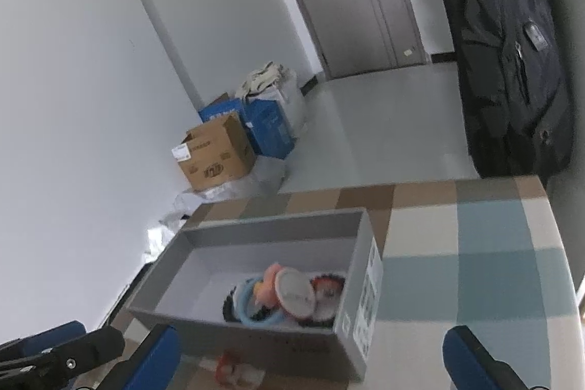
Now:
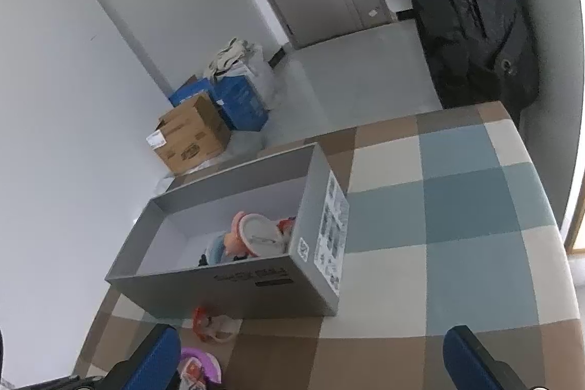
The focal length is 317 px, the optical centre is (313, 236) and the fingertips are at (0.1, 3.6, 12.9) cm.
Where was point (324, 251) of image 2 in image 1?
[361, 322]
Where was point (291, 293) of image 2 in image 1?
[323, 358]
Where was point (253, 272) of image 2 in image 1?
[293, 339]
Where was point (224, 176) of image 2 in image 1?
[264, 224]
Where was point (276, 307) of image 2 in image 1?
[304, 368]
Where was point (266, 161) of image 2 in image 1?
[312, 219]
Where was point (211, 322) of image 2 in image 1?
[234, 370]
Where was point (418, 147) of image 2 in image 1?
[455, 217]
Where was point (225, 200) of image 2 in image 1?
[260, 246]
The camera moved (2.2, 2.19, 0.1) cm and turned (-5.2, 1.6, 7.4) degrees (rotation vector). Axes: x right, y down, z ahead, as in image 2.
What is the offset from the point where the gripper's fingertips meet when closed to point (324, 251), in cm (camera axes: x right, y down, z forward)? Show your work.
Match in image 1: (361, 322)
Lens distortion: small
Corrected for the turn = (361, 322) rotated by (5.2, -1.6, -7.4) degrees = (360, 285)
Parallax in x = 360 - 324 = 36 px
Pixels from centre = 360 - 313 = 47 px
Depth = (focal length · move right - pixels from centre · move ahead) / parallax = (317 · 2.2 - 47 · 0.1) / 36 = (697.4 - 4.7) / 36 = 692.7 / 36 = 19.2 cm
Right of the camera = (x - centre x) · depth / focal length = (324 - 313) · 19.2 / 317 = 0.7 cm
Down from the camera = (y - centre y) · depth / focal length = (251 - 236) · 19.2 / 317 = 0.9 cm
Offset = (right, down, depth) - fingertips = (0.7, 0.9, 19.2) - (0.1, 3.6, 12.9) = (0.6, -2.7, 6.3) cm
Between the fingers? no
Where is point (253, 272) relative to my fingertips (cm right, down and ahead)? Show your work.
Match in image 1: (293, 339)
Lens distortion: small
Corrected for the turn = (293, 339) rotated by (5.2, -1.6, -7.4) degrees = (296, 310)
Parallax in x = 296 - 253 = 43 px
Pixels from centre = 296 - 313 = -17 px
Depth = (focal length · move right - pixels from centre · move ahead) / parallax = (317 · 2.2 - (-17) · 0.1) / 43 = (697.4 - (-1.7)) / 43 = 699.1 / 43 = 16.3 cm
Right of the camera = (x - centre x) · depth / focal length = (253 - 313) · 16.3 / 317 = -3.1 cm
Down from the camera = (y - centre y) · depth / focal length = (272 - 236) · 16.3 / 317 = 1.9 cm
Offset = (right, down, depth) - fingertips = (-3.1, 1.9, 16.3) - (0.1, 3.6, 12.9) = (-3.2, -1.7, 3.4) cm
Between the fingers? no
